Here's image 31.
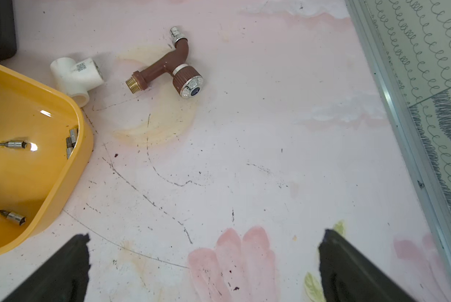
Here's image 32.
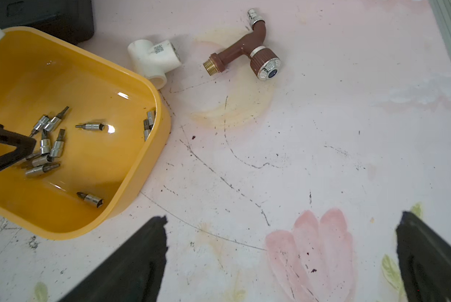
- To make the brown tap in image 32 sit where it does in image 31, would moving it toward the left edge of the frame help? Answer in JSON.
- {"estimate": "yes"}
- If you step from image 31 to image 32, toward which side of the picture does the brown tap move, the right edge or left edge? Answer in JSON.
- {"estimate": "right edge"}
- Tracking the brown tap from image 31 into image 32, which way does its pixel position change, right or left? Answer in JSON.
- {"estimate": "right"}
